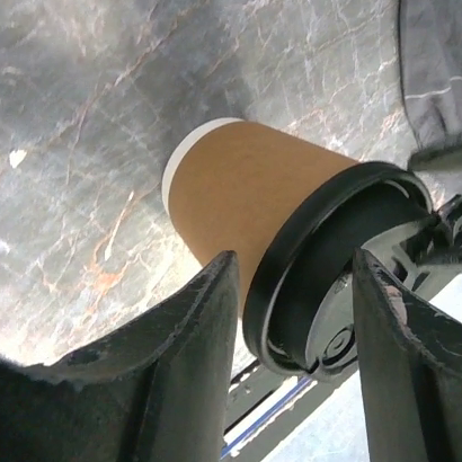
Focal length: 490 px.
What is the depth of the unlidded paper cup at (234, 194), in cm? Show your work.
True span ≈ 5.9 cm
Opposite edges: (191, 250), (284, 133)
Span in pixels = sqrt((284 - 191)^2 + (250 - 133)^2) = 149 px
Depth = focal length * true span / span in pixels = 490 * 5.9 / 149 = 19.4 cm
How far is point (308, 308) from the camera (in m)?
0.15
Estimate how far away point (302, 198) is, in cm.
15.6
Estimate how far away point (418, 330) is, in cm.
8.4
